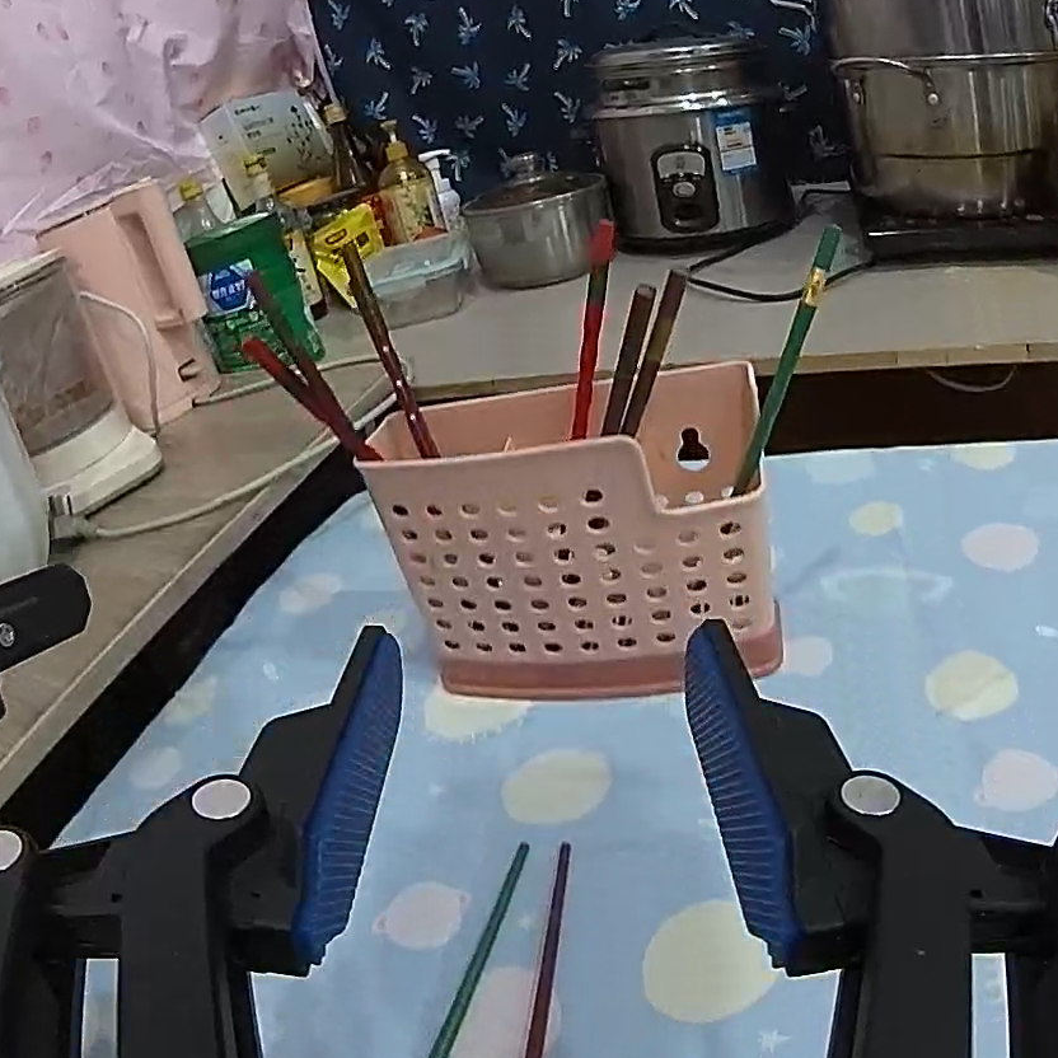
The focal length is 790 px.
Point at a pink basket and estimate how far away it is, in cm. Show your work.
Position in the image: (562, 571)
Endpoints: (404, 570), (765, 516)
Size in pixels = sqrt((765 - 404)^2 + (570 - 516)^2) = 365 px
Real size: about 17.6 cm
Distance = focal length * real size / size in pixels = 790 * 17.6 / 365 = 38.1 cm
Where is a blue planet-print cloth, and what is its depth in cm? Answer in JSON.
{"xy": [1049, 633], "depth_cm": 33.2}
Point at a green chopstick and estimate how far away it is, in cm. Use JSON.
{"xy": [449, 1030], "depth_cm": 23.8}
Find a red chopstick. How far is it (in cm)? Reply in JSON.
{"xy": [548, 961], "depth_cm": 26.1}
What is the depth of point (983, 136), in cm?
65.5
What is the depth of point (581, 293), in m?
0.896
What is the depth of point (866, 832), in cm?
7.0
